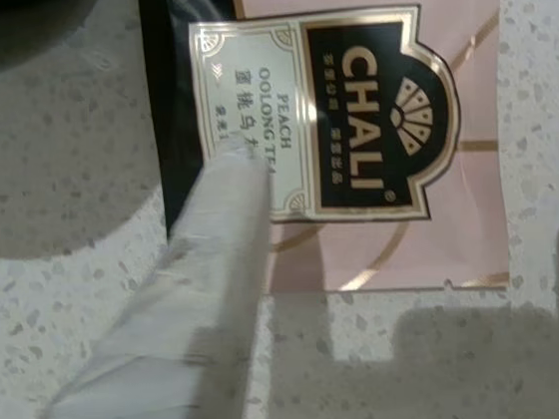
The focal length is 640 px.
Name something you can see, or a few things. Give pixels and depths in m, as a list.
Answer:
- pink-and-black tea sachet [361,115]: 0.159 m

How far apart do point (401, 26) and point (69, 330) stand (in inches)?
4.75

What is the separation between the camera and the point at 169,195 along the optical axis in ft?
0.573

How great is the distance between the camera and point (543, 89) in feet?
0.511

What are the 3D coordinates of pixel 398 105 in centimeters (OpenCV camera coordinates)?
(2.9, -2.6, 15.6)

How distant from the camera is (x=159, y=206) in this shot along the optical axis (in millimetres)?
179

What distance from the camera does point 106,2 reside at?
0.572ft

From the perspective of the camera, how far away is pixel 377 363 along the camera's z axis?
6.77 inches

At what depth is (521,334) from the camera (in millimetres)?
164

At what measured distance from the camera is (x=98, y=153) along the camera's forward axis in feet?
0.591

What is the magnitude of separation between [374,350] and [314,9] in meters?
0.089

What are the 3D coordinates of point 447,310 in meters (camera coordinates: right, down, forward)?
(0.045, 0.027, 0.167)

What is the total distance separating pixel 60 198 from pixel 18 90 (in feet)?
0.098

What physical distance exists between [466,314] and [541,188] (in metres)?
0.039

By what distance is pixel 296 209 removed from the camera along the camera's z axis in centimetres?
16.5
